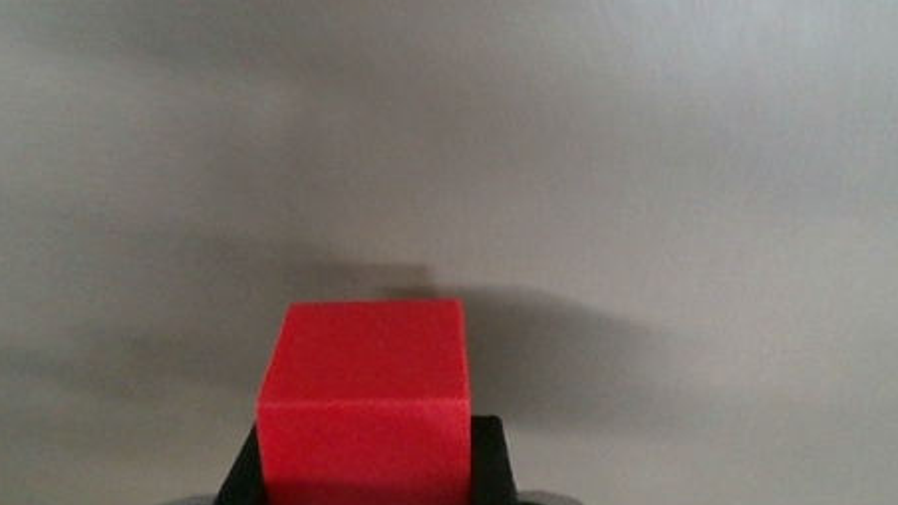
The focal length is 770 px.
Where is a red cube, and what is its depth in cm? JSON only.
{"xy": [368, 432], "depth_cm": 12.3}
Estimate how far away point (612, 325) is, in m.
0.167
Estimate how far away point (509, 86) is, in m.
0.154
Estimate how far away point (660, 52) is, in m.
0.150
